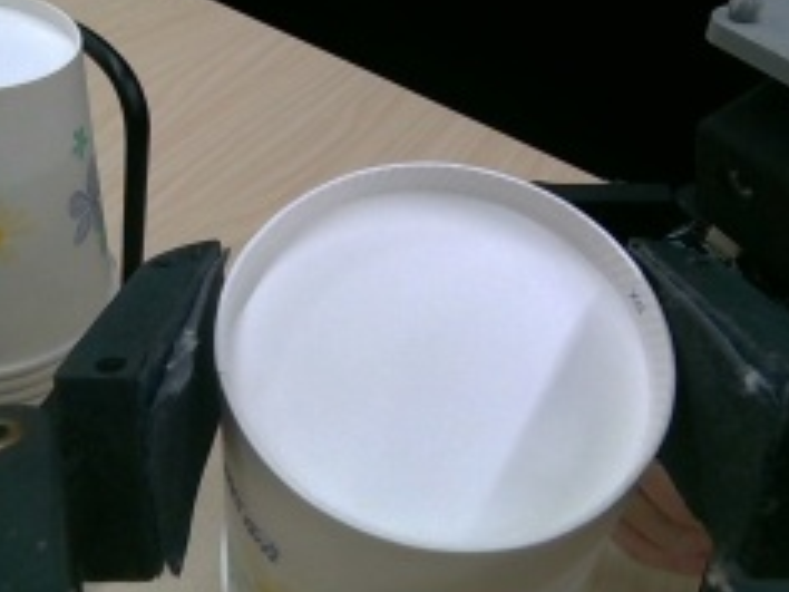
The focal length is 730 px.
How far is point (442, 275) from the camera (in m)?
0.089
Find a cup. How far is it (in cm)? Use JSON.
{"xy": [446, 356], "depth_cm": 8.4}
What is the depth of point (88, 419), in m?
0.069
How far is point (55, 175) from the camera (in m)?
0.173
